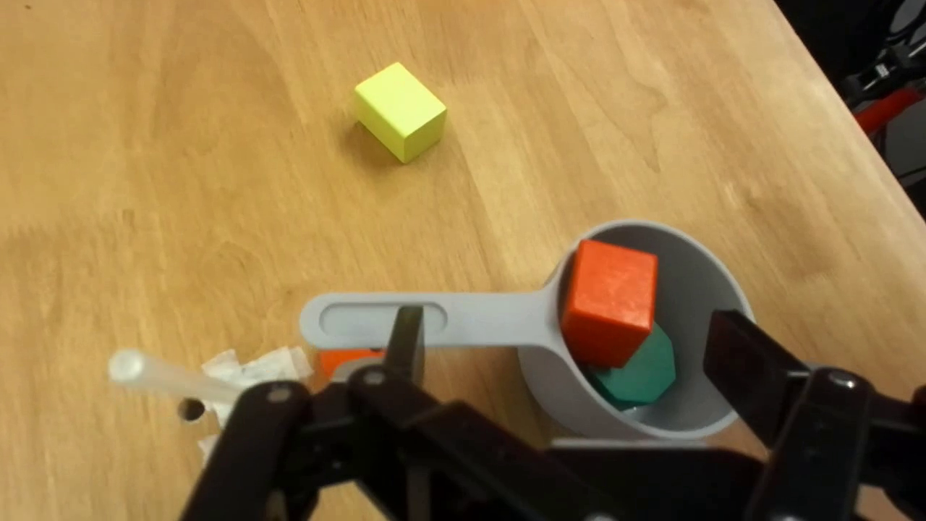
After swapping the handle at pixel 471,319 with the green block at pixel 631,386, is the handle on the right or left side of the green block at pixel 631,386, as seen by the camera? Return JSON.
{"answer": "right"}
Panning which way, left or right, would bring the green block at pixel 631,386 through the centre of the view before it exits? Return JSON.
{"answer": "right"}
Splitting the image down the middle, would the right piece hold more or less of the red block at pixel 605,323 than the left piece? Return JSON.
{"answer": "more"}
